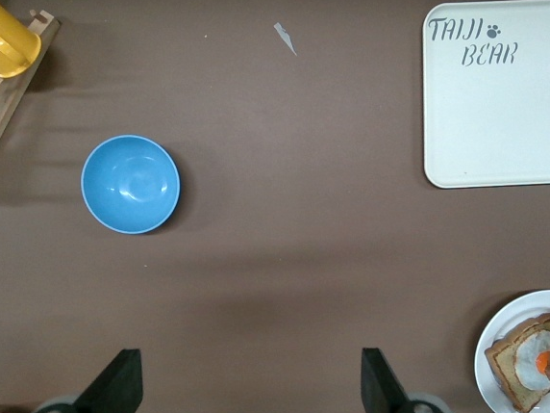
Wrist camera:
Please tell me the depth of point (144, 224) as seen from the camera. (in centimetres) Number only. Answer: 53.3
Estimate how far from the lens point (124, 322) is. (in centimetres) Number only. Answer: 57.0
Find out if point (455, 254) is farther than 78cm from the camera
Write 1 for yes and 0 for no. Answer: 0
